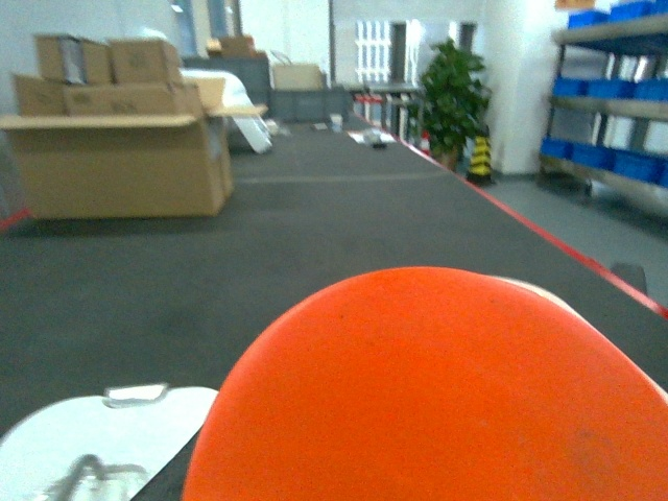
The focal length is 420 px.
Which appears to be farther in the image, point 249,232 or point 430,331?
point 249,232

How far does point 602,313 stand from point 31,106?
4.194 ft

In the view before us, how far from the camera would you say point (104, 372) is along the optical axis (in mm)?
539

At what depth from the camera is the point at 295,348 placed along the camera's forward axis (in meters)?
0.069

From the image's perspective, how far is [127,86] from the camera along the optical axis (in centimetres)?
98.1

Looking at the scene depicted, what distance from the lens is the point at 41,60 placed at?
0.949 meters

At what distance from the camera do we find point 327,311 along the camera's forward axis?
2.90 inches

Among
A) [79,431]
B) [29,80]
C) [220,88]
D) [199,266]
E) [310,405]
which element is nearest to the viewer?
[310,405]

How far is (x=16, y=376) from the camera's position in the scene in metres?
0.534

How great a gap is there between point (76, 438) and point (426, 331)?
18.85 inches

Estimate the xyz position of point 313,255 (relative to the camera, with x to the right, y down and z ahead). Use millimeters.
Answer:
(-61, -11, 875)

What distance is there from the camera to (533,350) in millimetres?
67

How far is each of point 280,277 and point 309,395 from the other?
2.393ft

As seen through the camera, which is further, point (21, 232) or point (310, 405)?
point (21, 232)

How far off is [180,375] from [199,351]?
50 millimetres

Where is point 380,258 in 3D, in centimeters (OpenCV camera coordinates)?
(7.6, -0.4, 85.9)

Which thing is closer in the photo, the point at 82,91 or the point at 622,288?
the point at 622,288

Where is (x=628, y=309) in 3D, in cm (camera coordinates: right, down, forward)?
(45.9, 7.9, 67.3)

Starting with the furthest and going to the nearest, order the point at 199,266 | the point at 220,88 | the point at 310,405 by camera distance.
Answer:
the point at 220,88 → the point at 199,266 → the point at 310,405

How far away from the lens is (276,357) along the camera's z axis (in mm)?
69

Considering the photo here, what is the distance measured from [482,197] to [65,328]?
1065 millimetres

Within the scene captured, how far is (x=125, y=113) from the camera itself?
99.6cm

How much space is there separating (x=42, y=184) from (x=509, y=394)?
4.022ft
